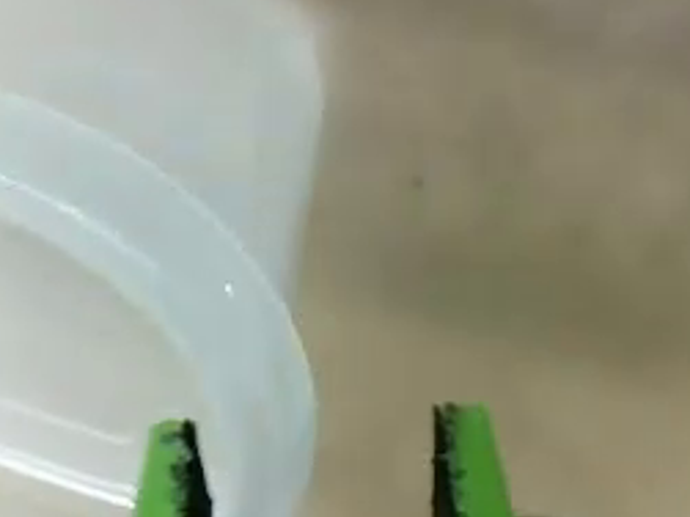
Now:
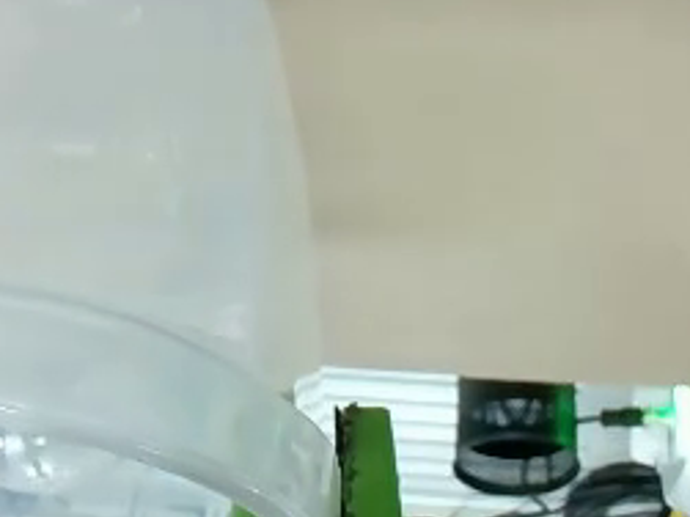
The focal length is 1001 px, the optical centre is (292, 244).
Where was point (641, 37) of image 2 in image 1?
out of view
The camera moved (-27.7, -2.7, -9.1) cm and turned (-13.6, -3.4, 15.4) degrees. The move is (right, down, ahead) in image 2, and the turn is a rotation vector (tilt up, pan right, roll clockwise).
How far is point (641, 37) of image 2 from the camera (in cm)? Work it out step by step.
In image 1: out of view, so can't triangulate
Depth: about 28.3 cm
